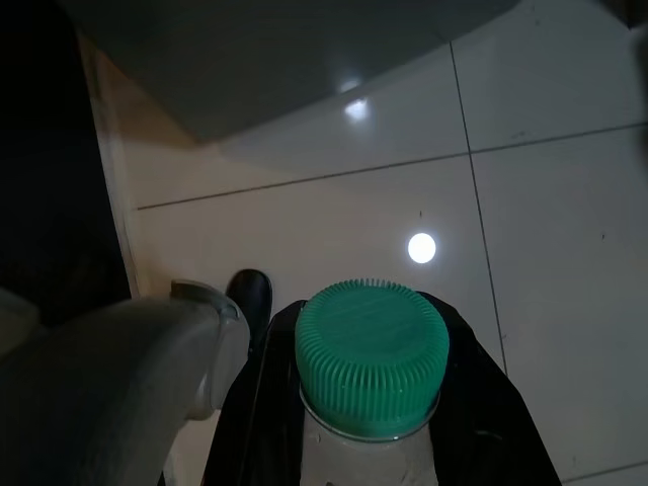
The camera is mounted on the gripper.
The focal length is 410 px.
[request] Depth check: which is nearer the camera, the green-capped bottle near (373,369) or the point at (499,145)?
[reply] It's the green-capped bottle near (373,369).
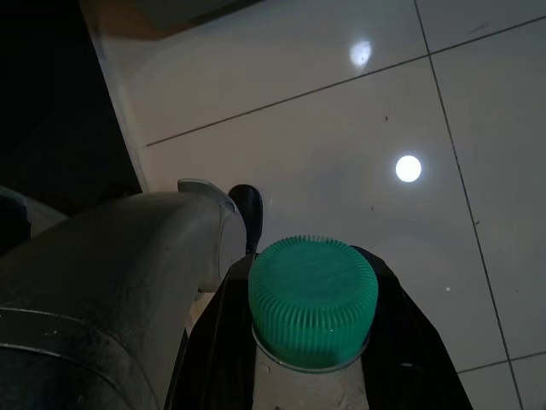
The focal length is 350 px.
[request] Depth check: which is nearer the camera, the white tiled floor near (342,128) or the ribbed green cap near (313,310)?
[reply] It's the ribbed green cap.
